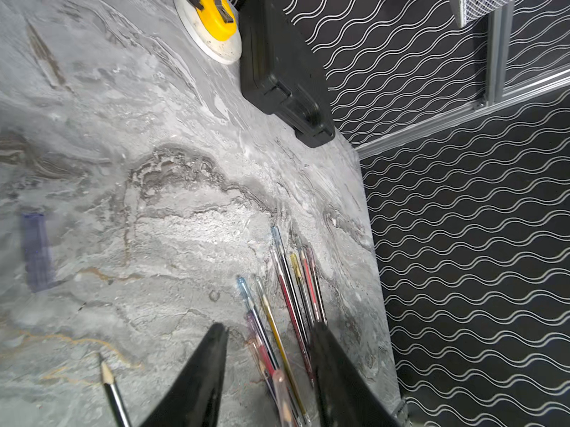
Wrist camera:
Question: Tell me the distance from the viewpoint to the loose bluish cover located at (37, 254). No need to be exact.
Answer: The camera is 0.15 m from the loose bluish cover located at (37, 254).

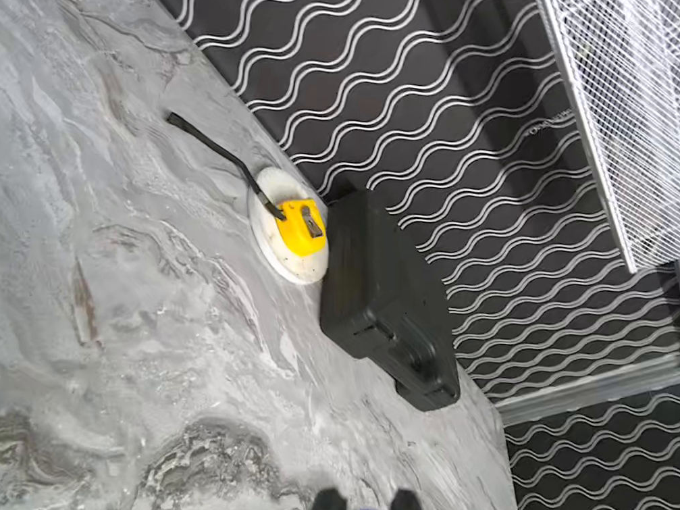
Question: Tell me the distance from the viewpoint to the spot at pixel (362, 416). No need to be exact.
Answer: The camera is 0.48 m from the spot at pixel (362, 416).

